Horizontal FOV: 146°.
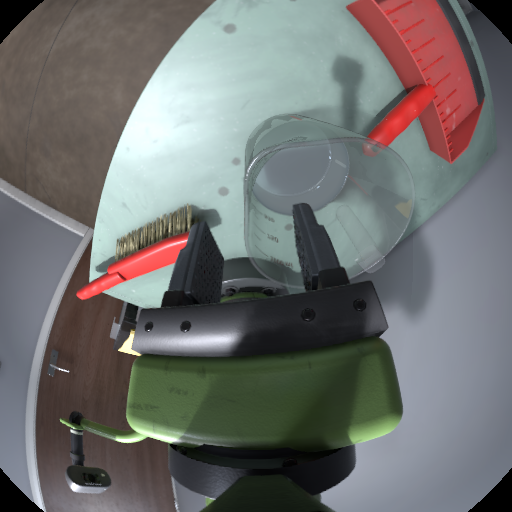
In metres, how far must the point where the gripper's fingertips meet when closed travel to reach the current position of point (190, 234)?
0.04

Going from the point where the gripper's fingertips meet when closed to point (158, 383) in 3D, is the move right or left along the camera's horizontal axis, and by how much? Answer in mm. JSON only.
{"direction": "left", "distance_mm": 32}

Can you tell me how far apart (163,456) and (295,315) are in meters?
1.37

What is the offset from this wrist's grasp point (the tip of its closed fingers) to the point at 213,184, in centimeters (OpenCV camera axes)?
(-5.2, -7.5, 10.3)

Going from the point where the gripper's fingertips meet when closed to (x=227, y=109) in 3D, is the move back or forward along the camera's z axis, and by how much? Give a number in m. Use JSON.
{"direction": "forward", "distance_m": 0.038}

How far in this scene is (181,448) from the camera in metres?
0.04

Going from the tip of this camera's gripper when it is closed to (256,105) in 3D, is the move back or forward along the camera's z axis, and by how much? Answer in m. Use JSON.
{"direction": "forward", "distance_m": 0.038}

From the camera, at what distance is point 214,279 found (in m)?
0.12

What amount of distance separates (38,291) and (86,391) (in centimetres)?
65.2

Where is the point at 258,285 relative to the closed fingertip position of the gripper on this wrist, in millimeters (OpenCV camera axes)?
(5, 62, 193)

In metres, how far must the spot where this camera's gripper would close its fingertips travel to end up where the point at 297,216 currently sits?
0.04

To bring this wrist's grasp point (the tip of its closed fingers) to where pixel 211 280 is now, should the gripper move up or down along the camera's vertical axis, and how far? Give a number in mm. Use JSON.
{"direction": "down", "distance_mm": 28}

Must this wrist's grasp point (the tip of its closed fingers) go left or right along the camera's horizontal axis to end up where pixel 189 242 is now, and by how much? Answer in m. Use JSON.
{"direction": "left", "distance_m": 0.036}

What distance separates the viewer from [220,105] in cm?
16.4

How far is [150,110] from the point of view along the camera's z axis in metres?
0.15

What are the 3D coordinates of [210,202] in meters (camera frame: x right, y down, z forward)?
(-0.060, -0.070, 0.253)

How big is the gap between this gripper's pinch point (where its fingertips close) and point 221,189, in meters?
0.14

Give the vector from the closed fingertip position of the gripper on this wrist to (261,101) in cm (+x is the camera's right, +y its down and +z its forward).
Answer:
(0.7, -14.7, 3.5)

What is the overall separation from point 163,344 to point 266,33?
25.5cm

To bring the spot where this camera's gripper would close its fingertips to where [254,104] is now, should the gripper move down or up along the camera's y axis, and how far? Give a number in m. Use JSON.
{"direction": "up", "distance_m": 0.144}
